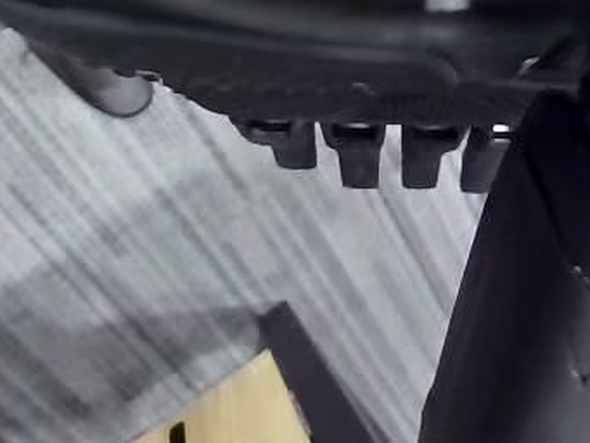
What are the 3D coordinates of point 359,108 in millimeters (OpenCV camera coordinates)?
(10, -17, 79)

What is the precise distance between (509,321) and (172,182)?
0.654 metres

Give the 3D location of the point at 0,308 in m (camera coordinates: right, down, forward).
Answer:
(-0.332, 0.106, 0.695)

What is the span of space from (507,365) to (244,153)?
2.118 ft

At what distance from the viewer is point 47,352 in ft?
2.342

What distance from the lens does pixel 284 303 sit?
0.739m

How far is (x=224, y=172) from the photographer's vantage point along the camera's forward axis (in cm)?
68.7

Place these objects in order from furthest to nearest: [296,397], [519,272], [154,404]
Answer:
[154,404] > [296,397] > [519,272]

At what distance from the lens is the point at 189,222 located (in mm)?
696

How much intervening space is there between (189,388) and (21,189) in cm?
31.3

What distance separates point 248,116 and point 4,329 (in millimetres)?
702

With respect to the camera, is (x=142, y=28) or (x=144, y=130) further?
(x=144, y=130)

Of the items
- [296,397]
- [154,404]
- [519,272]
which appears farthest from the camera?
[154,404]

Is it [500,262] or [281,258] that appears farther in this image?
[281,258]

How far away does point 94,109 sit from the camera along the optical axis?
65.6cm

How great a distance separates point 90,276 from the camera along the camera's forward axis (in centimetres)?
69.6

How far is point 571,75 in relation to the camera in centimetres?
5.1

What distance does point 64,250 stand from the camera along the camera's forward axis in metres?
0.687

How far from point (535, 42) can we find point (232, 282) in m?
0.690

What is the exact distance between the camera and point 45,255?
26.98 inches

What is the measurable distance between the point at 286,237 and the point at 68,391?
0.333 m

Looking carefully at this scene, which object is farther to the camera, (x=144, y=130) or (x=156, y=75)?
(x=144, y=130)

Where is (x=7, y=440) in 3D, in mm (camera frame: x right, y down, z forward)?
(-352, 279, 735)
